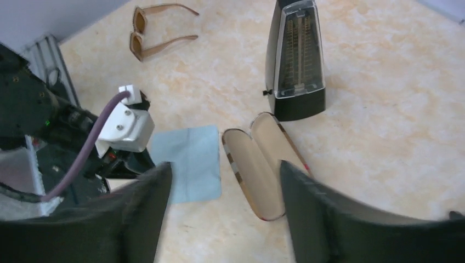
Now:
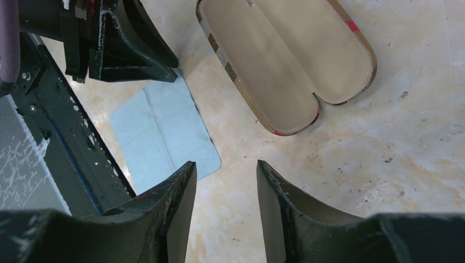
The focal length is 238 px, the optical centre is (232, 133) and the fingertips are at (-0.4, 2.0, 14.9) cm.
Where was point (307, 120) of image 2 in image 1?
[278, 214]
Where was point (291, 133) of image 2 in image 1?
[270, 220]
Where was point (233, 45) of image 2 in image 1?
[242, 163]
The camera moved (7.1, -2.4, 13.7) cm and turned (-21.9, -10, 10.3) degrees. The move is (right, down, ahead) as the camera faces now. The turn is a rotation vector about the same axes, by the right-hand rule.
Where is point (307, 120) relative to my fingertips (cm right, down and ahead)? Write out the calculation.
In image 1: (278, 214)
Lens distortion: small
With the camera's turn undone = (278, 214) rotated by (21.9, 10, -10.3) degrees = (326, 109)
Parallax in x = 326 - 307 = 19 px
Pixels from centre = 326 - 232 = 94 px
Depth = (focal length · move right - pixels from centre · move ahead) / parallax = (238 · 7.1 - 94 · 13.7) / 19 = (1689.8 - 1287.8) / 19 = 402 / 19 = 21.2 cm
Right of the camera = (x - centre x) · depth / focal length = (307 - 232) · 21.2 / 238 = 6.7 cm
Down from the camera = (y - centre y) · depth / focal length = (120 - 133) · 21.2 / 238 = -1.2 cm
From the fingertips = (right, down, depth) - fingertips = (6.7, -1.2, 21.2) - (-0.4, 2.0, 14.9) = (7.1, -3.2, 6.3) cm
Between the fingers? no
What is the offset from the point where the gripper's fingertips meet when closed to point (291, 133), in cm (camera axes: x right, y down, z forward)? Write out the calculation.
In image 1: (270, 220)
Lens distortion: small
With the camera's turn undone = (270, 220) rotated by (21.9, 10, -10.3) degrees = (318, 116)
Parallax in x = 318 - 291 = 27 px
Pixels from centre = 318 - 232 = 86 px
Depth = (focal length · move right - pixels from centre · move ahead) / parallax = (238 · 7.1 - 86 · 13.7) / 27 = (1689.8 - 1178.2) / 27 = 511.6 / 27 = 18.9 cm
Right of the camera = (x - centre x) · depth / focal length = (291 - 232) · 18.9 / 238 = 4.7 cm
Down from the camera = (y - centre y) · depth / focal length = (133 - 133) · 18.9 / 238 = 0.0 cm
From the fingertips = (right, down, depth) - fingertips = (4.7, 0.0, 18.9) - (-0.4, 2.0, 14.9) = (5.1, -2.0, 4.0) cm
Between the fingers? no
